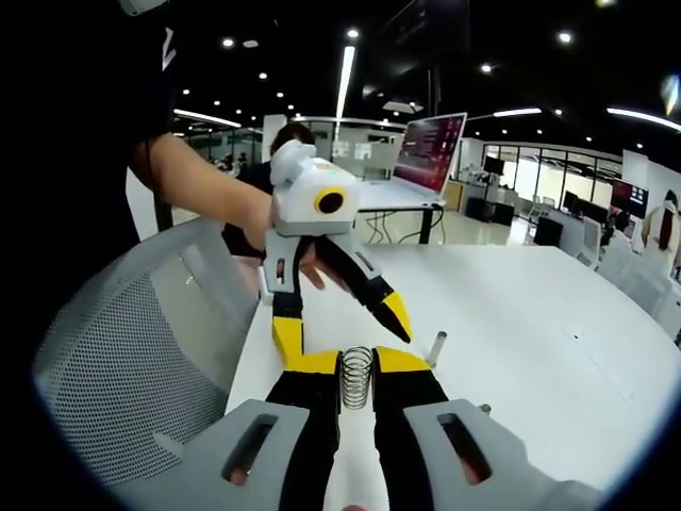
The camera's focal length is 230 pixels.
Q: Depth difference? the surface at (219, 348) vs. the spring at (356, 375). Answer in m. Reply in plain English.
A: 0.13 m behind.
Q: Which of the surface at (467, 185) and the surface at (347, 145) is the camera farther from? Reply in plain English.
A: It's the surface at (347, 145).
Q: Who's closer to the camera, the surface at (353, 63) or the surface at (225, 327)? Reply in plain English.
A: The surface at (225, 327) sits closer.
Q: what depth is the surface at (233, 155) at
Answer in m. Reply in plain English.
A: Looks like 4.83 m.
